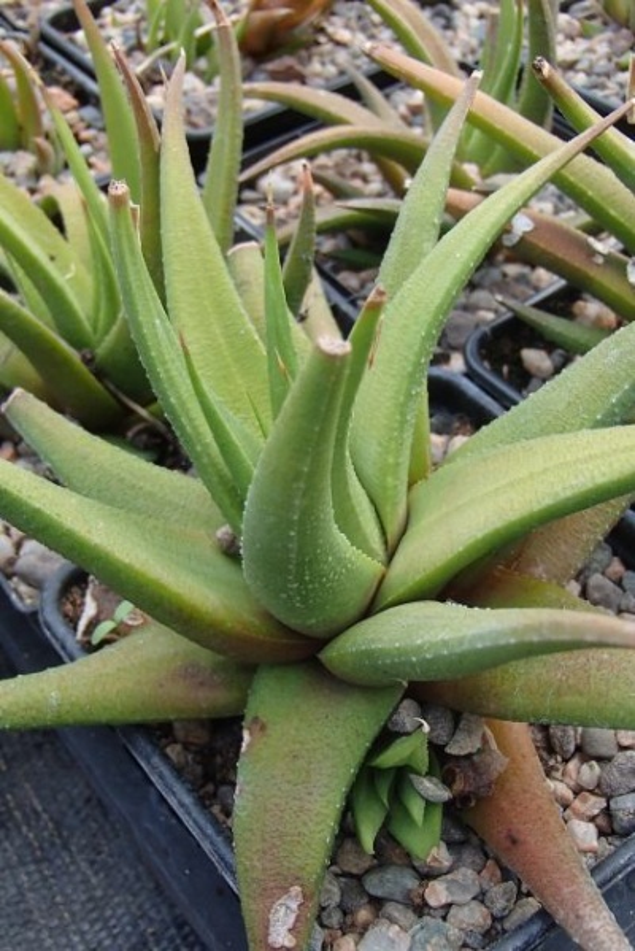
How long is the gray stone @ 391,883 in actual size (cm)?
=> 1.2 cm
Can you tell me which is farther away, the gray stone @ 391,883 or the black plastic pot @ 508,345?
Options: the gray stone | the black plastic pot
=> the black plastic pot
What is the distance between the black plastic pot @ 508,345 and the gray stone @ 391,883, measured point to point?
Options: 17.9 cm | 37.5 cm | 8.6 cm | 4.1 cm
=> 17.9 cm
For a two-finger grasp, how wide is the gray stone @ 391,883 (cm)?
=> 0.7 cm
